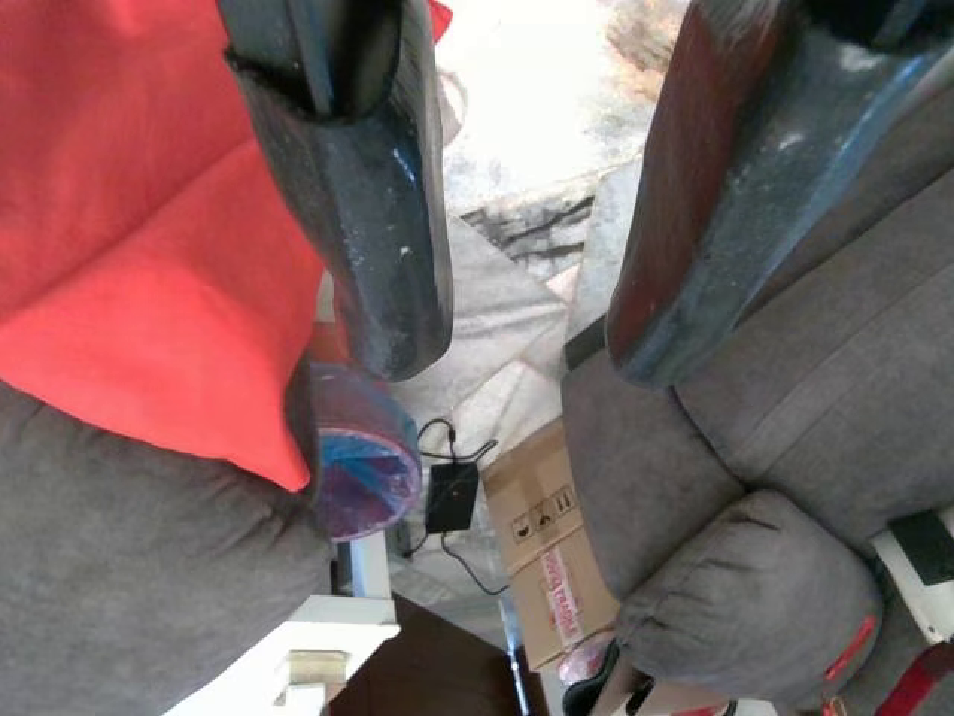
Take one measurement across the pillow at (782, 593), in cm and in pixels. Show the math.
Actual size: about 26.7 cm
Opposite edges: (693, 683), (836, 540)
Apparent size = sqrt((836 - 693)^2 + (683 - 540)^2) = 202 px
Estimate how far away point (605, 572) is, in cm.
81.3
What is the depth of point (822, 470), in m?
0.719
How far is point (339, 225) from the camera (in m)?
0.060
